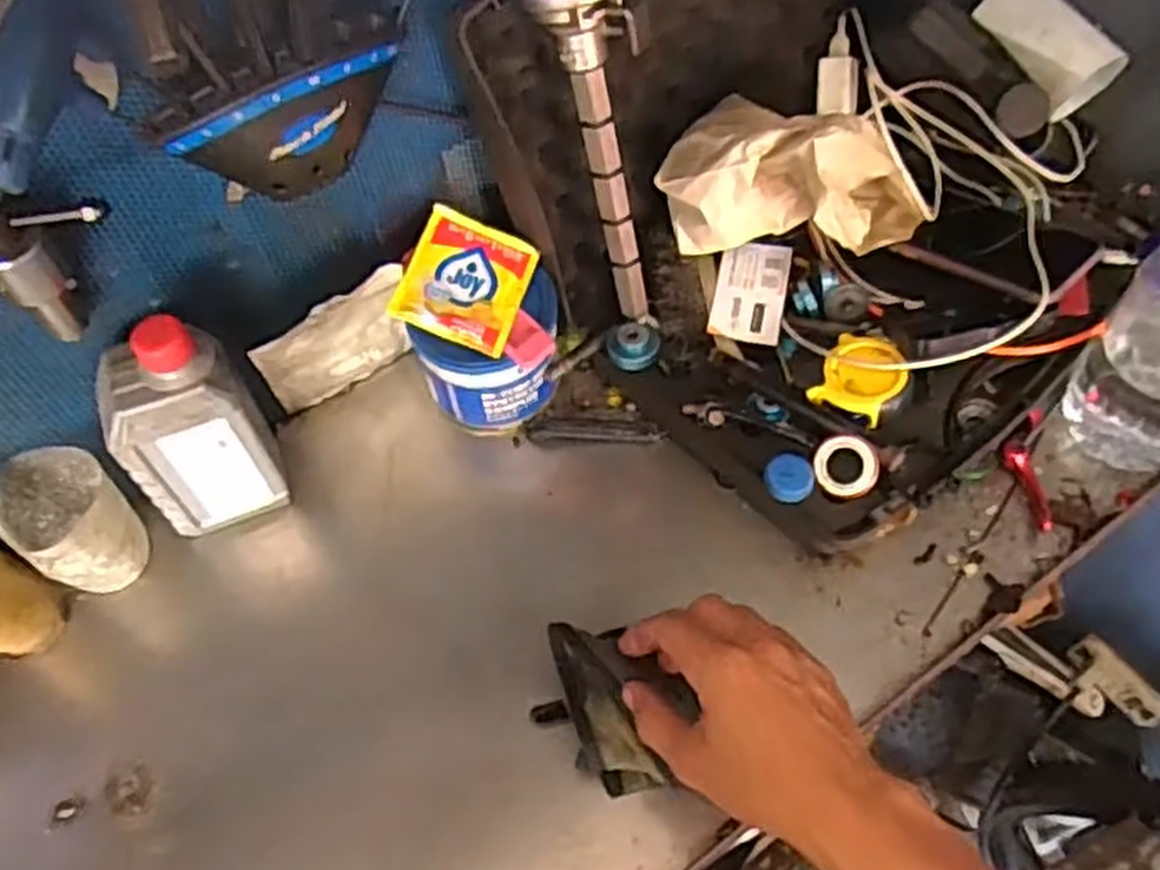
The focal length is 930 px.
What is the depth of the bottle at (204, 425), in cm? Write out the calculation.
Edges: (138, 321), (252, 517)
Physical size ≈ 14.7 cm
Apparent size = √((252 - 138)² + (517 - 321)²) = 227 px
Depth = focal length × physical size / apparent size = 930 × 14.7 / 227 = 60.2 cm
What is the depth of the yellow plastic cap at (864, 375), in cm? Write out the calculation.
Edges: (885, 339), (843, 411)
Physical size ≈ 5.5 cm
Apparent size = √((885 - 843)² + (411 - 339)²) = 83 px
Depth = focal length × physical size / apparent size = 930 × 5.5 / 83 = 61.6 cm
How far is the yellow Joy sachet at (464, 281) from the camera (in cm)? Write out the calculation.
Edges: (494, 227), (443, 340)
Physical size ≈ 8.3 cm
Apparent size = √((494 - 443)² + (340 - 227)²) = 124 px
Depth = focal length × physical size / apparent size = 930 × 8.3 / 124 = 62.3 cm
